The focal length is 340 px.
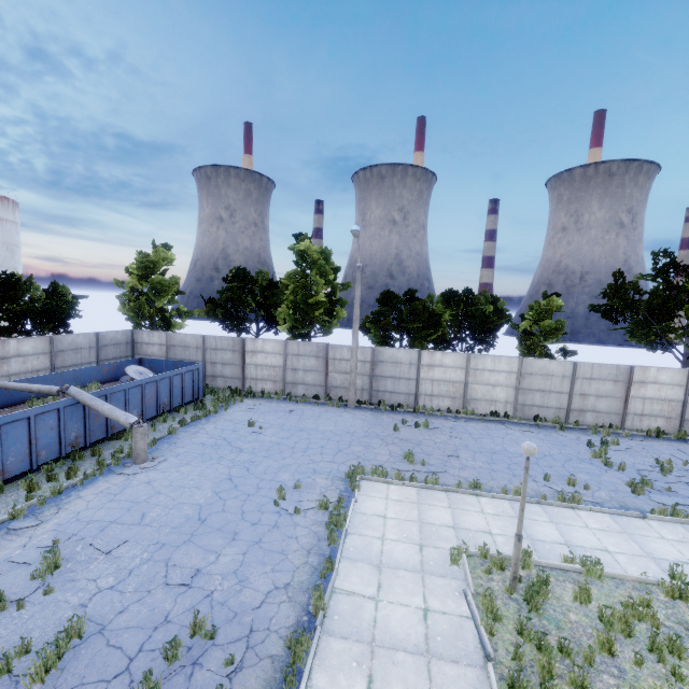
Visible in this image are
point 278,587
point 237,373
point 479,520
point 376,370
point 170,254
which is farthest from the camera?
point 170,254

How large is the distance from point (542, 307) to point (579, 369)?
6.07 meters

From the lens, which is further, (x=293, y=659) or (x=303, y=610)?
(x=303, y=610)

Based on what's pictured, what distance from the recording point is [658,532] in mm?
10258

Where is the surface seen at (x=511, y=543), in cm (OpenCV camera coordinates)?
(458, 544, 943)

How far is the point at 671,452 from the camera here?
654 inches

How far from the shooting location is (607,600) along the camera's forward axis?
768 cm

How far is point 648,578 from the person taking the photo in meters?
8.20

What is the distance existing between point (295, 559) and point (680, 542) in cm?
1093

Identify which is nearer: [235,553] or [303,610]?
[303,610]

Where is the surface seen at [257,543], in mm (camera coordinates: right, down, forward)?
(-2240, 5135, 8906)

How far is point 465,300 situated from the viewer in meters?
24.4

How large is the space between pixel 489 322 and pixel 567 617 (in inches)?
747

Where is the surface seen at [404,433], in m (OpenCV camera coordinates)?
(2.97, 4.42, 17.14)

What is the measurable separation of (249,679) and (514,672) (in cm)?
456

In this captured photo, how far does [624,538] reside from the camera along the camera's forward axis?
9867 mm

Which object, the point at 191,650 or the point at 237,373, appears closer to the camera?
the point at 191,650

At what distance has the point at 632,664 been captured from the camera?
625 centimetres

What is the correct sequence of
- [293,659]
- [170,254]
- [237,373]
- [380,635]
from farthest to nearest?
[170,254]
[237,373]
[380,635]
[293,659]

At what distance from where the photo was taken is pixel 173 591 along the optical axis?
7312 mm

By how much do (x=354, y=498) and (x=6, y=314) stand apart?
21.7 m

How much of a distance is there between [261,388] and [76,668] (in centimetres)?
1787

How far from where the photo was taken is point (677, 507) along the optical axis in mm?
11688
